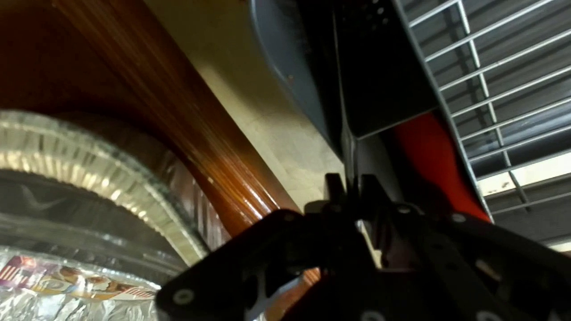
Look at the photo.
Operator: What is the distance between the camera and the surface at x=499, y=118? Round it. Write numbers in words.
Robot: Eleven inches
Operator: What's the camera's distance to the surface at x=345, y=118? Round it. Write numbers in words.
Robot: Seven inches
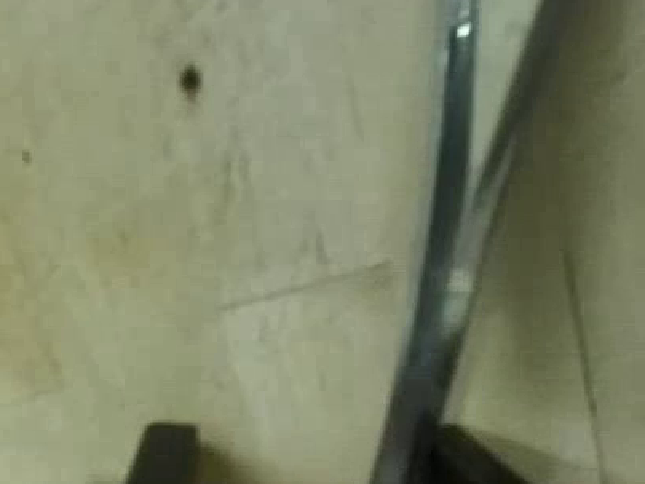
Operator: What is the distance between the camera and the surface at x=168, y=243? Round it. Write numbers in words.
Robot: Six inches
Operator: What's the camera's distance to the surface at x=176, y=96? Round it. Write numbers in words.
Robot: Six inches
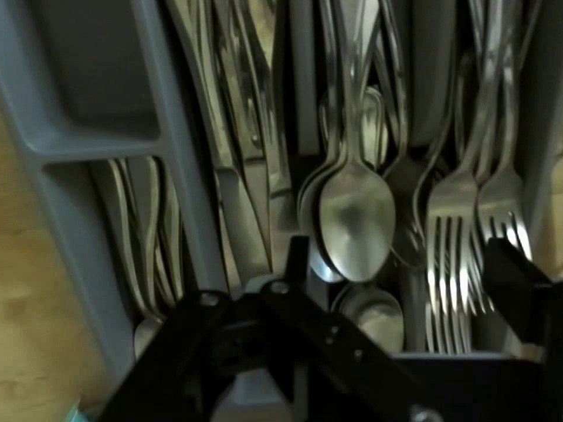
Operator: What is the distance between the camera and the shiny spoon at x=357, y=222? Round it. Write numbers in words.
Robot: Nine inches
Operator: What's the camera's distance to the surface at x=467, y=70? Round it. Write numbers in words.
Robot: Eight inches
